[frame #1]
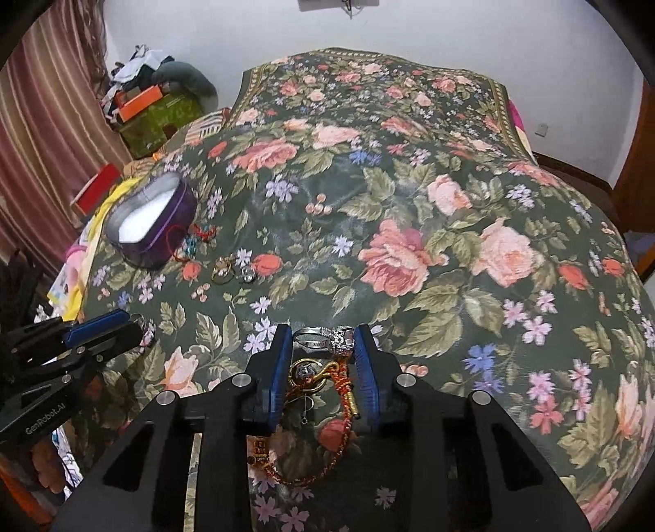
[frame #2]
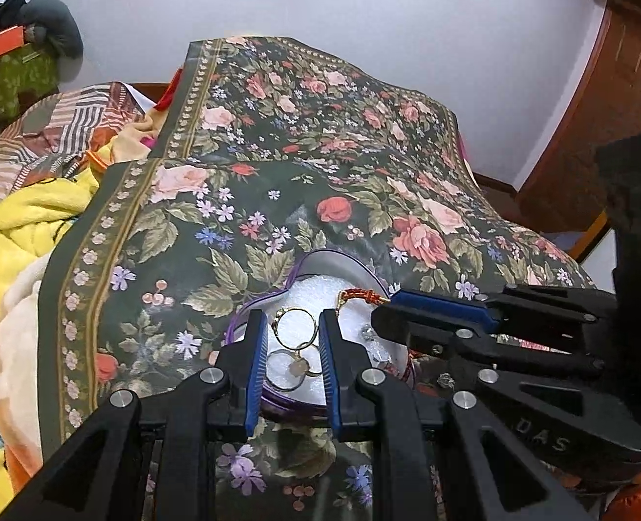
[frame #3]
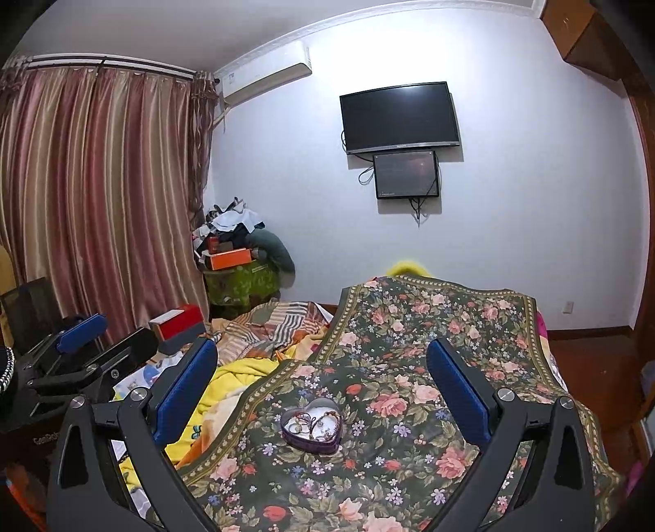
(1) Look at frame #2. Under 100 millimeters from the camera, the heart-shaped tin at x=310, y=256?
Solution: no
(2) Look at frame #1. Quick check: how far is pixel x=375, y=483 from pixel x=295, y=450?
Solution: ~44 millimeters
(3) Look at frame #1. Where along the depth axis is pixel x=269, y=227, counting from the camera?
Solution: ~188 millimeters
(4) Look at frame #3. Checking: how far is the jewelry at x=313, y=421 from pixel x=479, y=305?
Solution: ~697 millimeters
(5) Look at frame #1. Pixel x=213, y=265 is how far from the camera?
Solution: ~185 millimeters
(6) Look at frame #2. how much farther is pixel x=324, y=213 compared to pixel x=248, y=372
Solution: ~150 millimeters
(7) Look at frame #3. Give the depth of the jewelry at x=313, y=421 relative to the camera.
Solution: ~362 millimeters
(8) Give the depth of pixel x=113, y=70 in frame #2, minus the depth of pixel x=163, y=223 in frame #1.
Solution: 799 millimeters
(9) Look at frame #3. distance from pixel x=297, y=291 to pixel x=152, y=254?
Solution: ~1191 millimeters
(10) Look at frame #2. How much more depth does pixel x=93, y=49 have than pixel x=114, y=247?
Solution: ~675 millimeters
